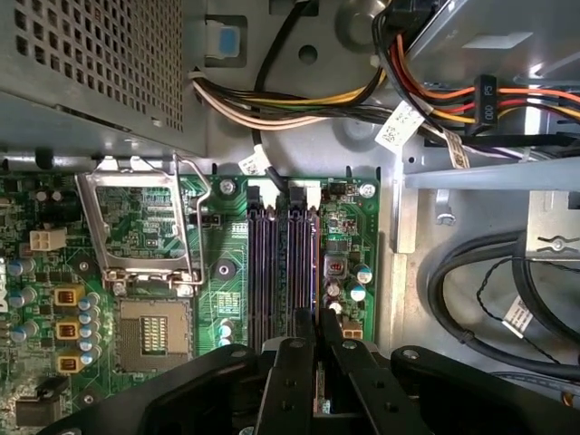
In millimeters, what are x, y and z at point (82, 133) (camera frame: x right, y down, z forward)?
(-61, -26, 104)

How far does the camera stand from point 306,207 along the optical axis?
169 millimetres

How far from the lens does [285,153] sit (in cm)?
19.2

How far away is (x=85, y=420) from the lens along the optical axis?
3.01 inches

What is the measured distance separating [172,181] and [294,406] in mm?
115

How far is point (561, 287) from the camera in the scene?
0.201 meters

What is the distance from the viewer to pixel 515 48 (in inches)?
5.06

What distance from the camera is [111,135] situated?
103 millimetres

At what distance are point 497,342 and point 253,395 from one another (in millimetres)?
164

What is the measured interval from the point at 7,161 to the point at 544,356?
1.039 feet

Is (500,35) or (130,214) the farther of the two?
(130,214)

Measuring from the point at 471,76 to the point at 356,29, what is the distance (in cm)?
6.5

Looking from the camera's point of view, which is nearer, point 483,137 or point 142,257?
point 483,137

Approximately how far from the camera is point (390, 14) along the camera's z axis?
4.76 inches

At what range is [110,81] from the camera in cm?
9.0

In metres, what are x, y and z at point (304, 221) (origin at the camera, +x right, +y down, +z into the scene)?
(0.007, 0.000, 0.171)

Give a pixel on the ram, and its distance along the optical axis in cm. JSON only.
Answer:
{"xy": [314, 263], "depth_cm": 17.5}

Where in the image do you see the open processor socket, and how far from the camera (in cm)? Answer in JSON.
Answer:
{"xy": [155, 336], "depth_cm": 19.2}
